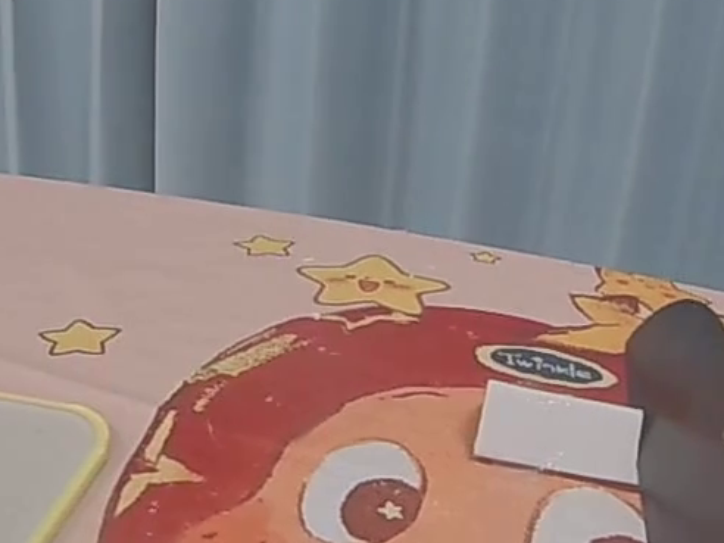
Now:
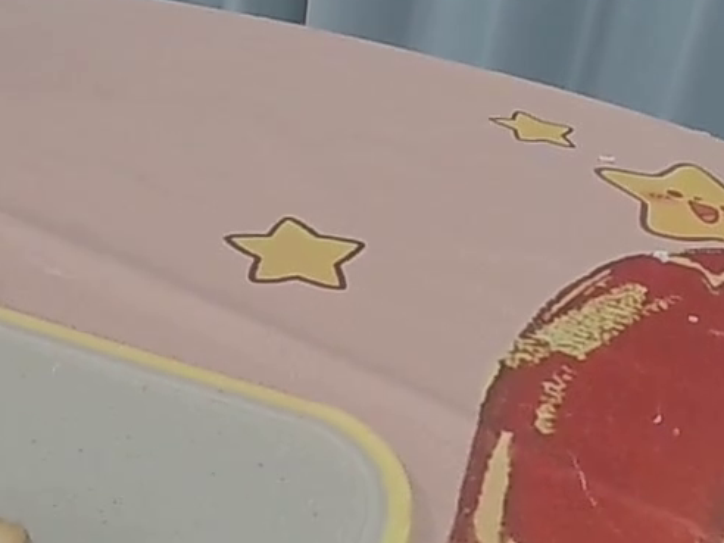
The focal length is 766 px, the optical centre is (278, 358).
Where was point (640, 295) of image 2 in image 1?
[291, 339]
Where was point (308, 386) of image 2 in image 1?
[72, 400]
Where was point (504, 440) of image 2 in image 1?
[171, 415]
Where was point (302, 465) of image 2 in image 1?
[61, 431]
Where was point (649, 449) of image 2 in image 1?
[259, 413]
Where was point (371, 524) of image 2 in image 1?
[91, 452]
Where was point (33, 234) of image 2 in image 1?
out of view
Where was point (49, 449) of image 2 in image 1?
out of view
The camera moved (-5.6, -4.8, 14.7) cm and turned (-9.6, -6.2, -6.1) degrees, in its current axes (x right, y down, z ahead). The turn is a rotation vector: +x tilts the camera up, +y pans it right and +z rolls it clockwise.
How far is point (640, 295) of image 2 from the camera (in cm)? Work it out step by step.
Same point in image 1: (291, 339)
Lens distortion: too large to triangulate
Depth ≈ 20.9 cm
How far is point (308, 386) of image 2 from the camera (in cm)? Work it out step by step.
Same point in image 1: (72, 400)
Lens distortion: small
Without the rotation = (72, 400) rotated by (9.6, 6.2, 6.1) degrees = (161, 254)
Shift in x = 161 − 308 = -147 px
Pixels from centre = 161 − 278 = -117 px
Depth = (focal length × move right − pixels from centre × move ahead) ÷ shift = (766 × (-5.6) − (-117) × 14.7) ÷ (-147) = (-4289.6 − (-1719.9)) ÷ (-147) = -2569.7 ÷ (-147) = 17.5 cm
